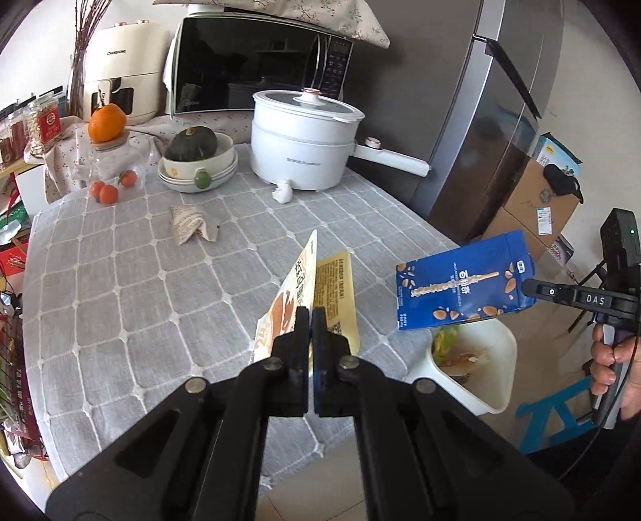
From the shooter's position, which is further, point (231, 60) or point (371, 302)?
point (231, 60)

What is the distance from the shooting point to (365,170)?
0.75 metres

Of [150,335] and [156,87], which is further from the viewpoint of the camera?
[156,87]

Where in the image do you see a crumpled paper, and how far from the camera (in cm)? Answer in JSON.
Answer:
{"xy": [192, 224], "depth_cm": 30.8}

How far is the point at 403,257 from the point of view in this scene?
38.6 cm

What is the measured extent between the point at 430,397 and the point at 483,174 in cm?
87.2

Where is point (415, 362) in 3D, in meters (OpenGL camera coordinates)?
(0.130, -0.135, -0.264)

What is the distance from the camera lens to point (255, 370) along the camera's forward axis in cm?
7.4

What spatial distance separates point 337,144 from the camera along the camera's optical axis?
1.312 feet

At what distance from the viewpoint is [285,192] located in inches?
16.26

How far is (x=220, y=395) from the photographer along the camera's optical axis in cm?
6.6

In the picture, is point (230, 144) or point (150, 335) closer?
point (150, 335)

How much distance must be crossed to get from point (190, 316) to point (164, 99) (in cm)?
57.3

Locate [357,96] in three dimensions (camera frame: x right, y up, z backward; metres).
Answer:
(0.152, 0.512, -0.680)

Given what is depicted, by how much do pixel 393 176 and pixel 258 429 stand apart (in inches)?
28.23

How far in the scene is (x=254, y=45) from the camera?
0.38m

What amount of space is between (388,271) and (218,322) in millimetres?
245

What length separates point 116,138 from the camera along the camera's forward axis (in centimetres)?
28.3

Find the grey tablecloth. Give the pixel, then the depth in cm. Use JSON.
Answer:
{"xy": [140, 300], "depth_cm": 23.1}

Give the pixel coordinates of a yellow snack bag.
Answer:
(320, 288)
